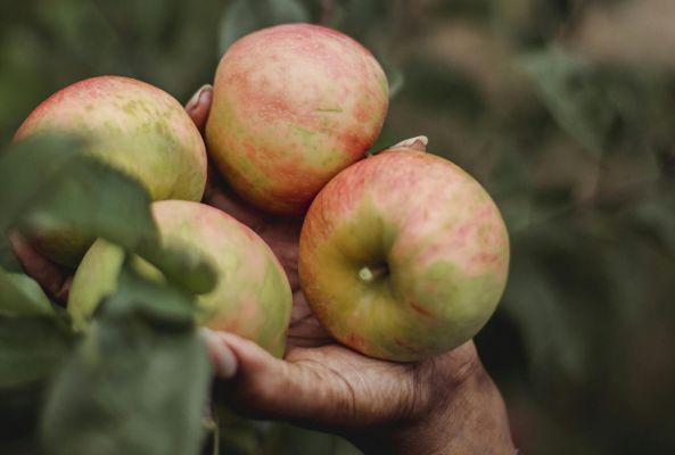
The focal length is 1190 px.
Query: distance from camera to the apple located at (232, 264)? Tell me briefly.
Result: 38.7 centimetres.
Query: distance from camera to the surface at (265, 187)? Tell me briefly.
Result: 45.9 centimetres.
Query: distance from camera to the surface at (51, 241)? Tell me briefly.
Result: 42.3 centimetres.
